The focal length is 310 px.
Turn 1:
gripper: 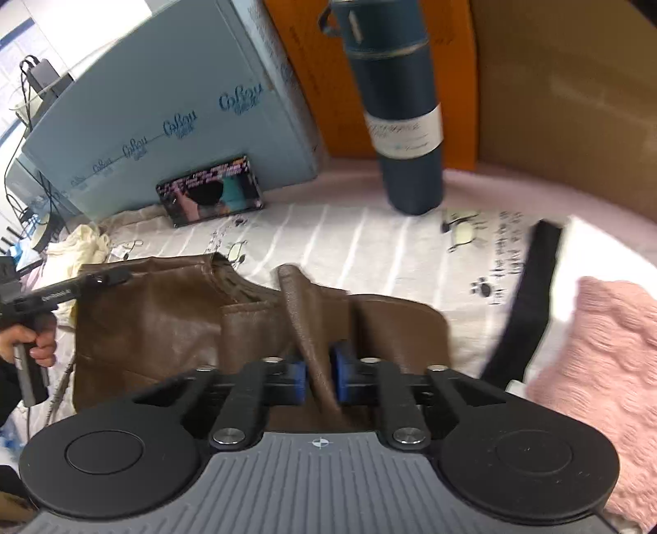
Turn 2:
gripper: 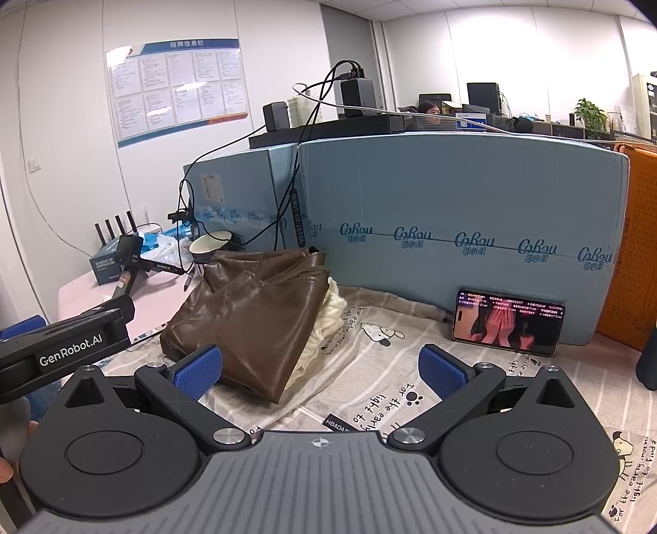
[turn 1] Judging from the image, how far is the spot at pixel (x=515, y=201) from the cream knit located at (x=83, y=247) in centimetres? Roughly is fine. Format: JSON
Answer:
{"value_cm": 59}
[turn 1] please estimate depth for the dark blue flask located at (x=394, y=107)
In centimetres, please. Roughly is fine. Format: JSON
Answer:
{"value_cm": 20}
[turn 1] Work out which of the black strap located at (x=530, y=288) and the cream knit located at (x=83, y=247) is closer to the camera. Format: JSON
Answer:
{"value": "black strap"}
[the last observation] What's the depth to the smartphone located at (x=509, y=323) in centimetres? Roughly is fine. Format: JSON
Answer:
{"value_cm": 35}
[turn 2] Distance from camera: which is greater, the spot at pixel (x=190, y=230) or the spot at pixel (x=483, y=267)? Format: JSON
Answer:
{"value": "spot at pixel (x=190, y=230)"}
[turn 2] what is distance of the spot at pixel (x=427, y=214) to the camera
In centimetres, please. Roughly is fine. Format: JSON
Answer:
{"value_cm": 37}
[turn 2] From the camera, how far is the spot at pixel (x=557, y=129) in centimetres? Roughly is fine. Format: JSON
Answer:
{"value_cm": 215}
